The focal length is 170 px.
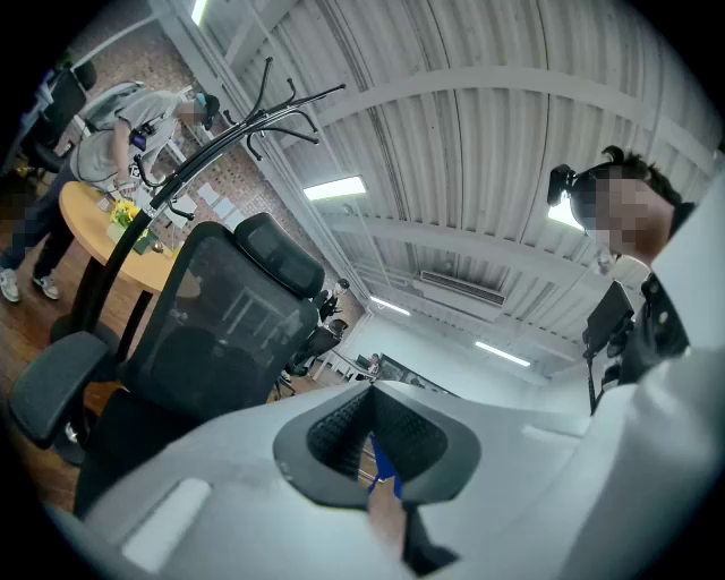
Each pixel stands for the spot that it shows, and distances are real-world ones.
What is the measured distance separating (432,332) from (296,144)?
14.661ft

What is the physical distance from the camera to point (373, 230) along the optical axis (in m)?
2.546

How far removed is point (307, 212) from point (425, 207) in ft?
6.601

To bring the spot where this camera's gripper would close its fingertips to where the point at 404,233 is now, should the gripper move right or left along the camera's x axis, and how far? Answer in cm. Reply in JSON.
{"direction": "right", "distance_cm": 50.9}

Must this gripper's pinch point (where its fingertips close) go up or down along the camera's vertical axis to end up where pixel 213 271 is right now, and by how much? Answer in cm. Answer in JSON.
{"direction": "up", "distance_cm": 11.2}

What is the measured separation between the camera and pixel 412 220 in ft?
7.312

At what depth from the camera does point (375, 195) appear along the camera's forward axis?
2196 mm

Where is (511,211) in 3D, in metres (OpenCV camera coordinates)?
(1.452, -0.819, 1.324)

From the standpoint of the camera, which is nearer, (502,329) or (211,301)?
(211,301)

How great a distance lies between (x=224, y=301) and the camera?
405mm

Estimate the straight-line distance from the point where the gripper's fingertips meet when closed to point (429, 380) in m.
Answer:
4.172

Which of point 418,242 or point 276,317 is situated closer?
point 276,317

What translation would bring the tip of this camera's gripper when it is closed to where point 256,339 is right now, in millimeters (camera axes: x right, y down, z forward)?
(-354, 94, 361)

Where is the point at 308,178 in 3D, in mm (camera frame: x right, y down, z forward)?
(-943, -1839, 2376)

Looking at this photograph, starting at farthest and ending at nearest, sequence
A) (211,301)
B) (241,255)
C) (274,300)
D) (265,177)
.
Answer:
(265,177), (274,300), (241,255), (211,301)

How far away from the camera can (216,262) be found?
1.264 ft

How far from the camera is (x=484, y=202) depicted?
4.754 ft

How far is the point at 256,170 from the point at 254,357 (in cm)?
295.9

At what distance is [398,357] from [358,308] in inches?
63.65

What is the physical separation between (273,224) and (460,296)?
8.115 feet

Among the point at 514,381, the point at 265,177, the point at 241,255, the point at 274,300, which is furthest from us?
the point at 514,381

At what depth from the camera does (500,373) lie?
2.987m

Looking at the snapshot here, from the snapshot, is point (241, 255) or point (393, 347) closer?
point (241, 255)

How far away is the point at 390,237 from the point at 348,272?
159.7cm

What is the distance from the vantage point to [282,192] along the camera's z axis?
2.416 metres

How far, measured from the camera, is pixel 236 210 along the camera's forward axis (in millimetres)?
2011

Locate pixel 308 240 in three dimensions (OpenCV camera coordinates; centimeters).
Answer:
(-113.5, -100.2, 313.9)
